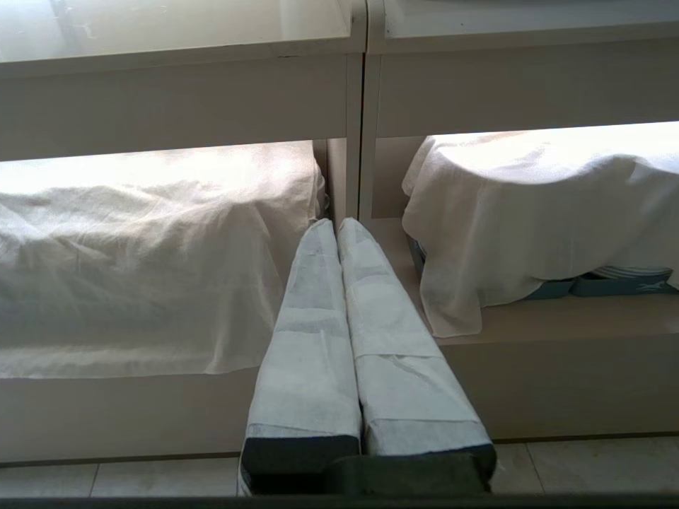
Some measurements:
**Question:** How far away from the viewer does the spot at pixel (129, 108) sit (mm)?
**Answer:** 453 millimetres, roughly.

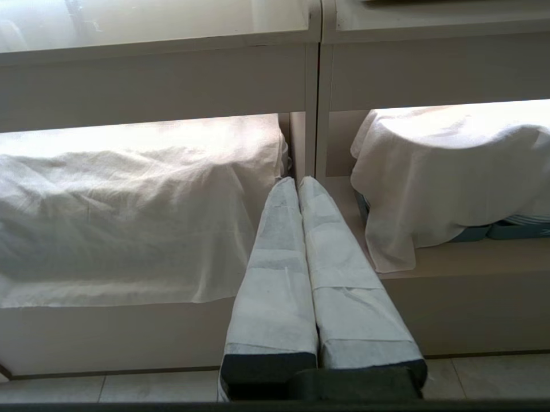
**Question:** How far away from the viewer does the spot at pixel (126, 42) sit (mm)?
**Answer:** 428 millimetres, roughly.

